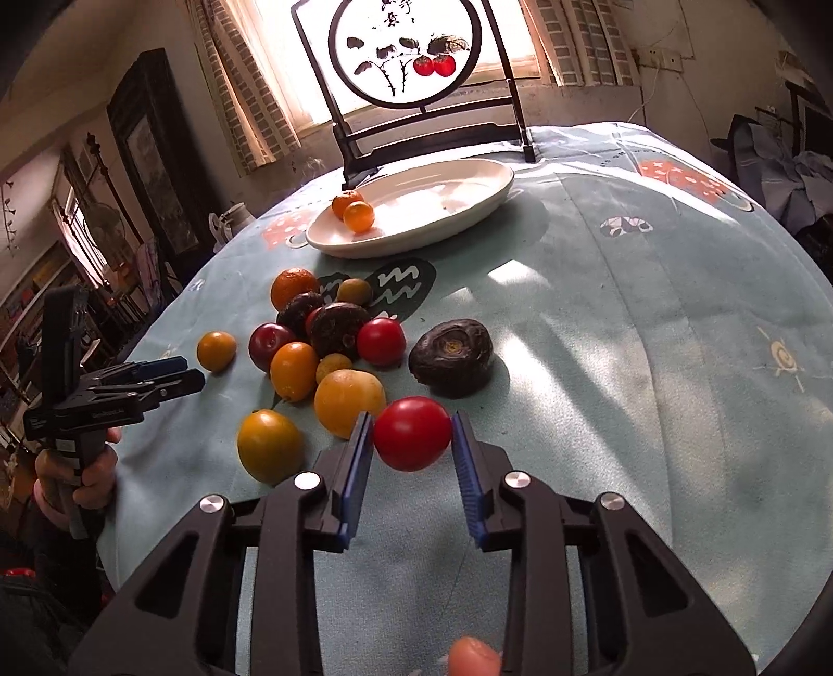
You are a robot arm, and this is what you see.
What's the minimum gripper opening that fits around the dark wrinkled fruit @ column 451, row 356?
About 0.043 m
Tell me which of the red tomato @ column 412, row 432 and the dark wrinkled fruit @ column 451, row 356 is more distant from the lens.
The dark wrinkled fruit
Tell me how wide the red tomato @ column 412, row 432 is.
About 0.030 m
Quick check: how far is the red tomato @ column 412, row 432 from the dark wrinkled fruit @ column 451, row 356?
About 0.066 m
